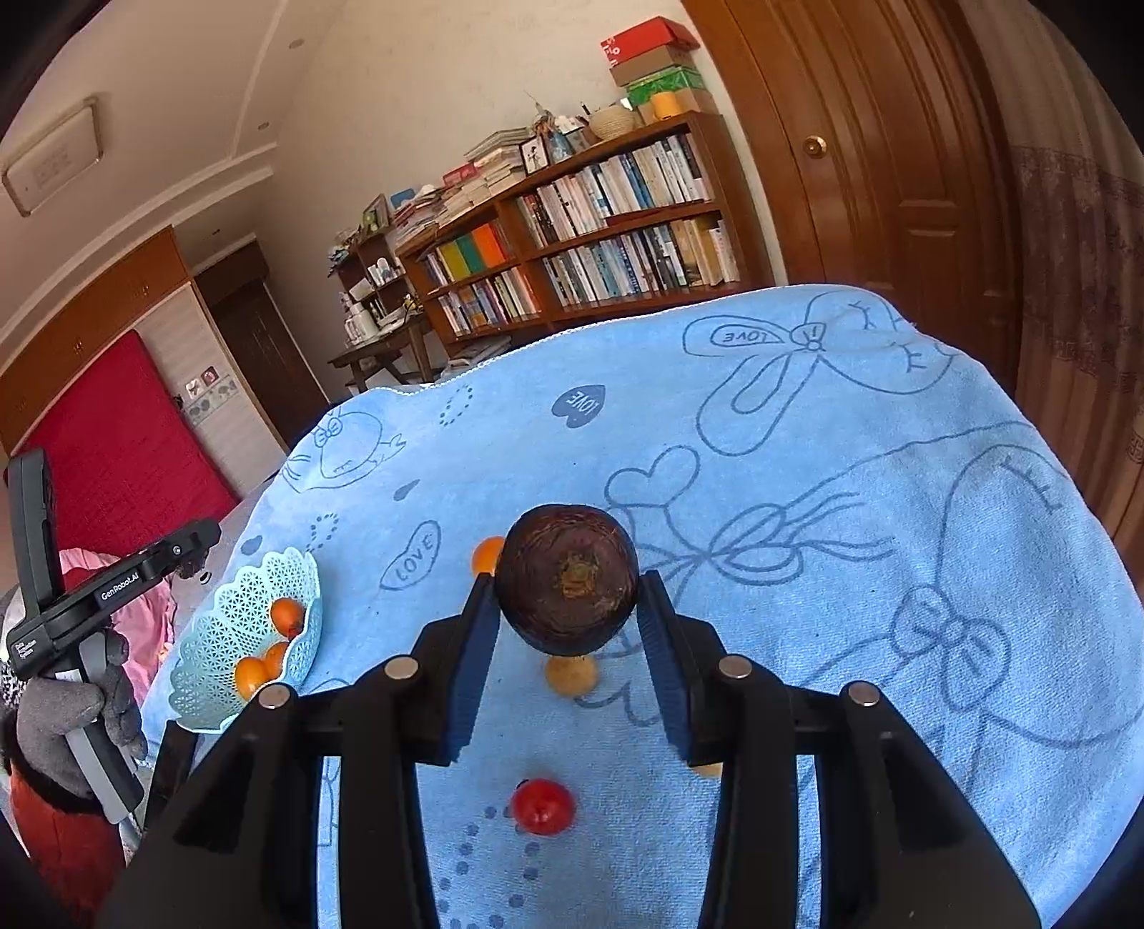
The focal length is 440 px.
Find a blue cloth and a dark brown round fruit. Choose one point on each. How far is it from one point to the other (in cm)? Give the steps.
Blue cloth: at (831, 488), depth ≈ 25.0 cm
Dark brown round fruit: at (565, 582), depth ≈ 11.2 cm
Gap in the image plane ≈ 17.3 cm
Depth gap = 25.0 - 11.2 = 13.8 cm
Total distance = sqrt(gap in the image plane^2 + depth gap^2) = sqrt(17.3^2 + 13.8^2) = 22.1 cm
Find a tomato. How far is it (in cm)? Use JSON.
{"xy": [287, 614], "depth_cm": 32.7}
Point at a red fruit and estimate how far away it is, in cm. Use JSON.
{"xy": [542, 805], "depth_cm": 15.4}
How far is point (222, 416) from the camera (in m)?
2.828
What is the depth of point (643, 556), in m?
0.277
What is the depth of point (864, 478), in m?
0.242
